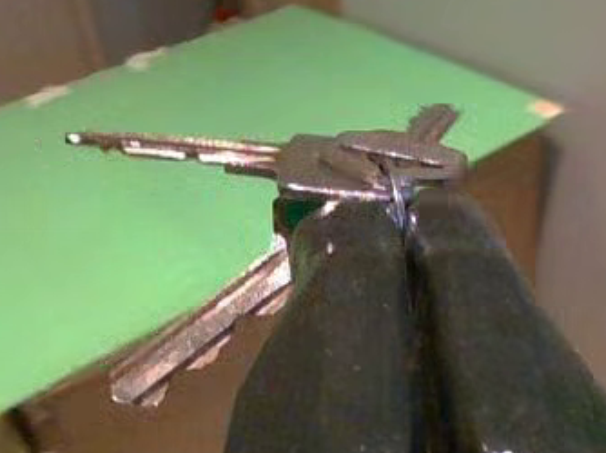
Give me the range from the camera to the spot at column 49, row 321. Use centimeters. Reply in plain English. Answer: I'd estimate 50.7cm.
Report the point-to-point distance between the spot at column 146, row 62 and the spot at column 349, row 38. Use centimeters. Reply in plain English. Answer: That's roughly 23.0cm.
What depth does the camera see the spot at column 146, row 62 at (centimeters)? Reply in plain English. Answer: It's roughly 82.9cm from the lens.
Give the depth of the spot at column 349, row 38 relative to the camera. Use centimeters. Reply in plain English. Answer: The depth is 81.2cm.
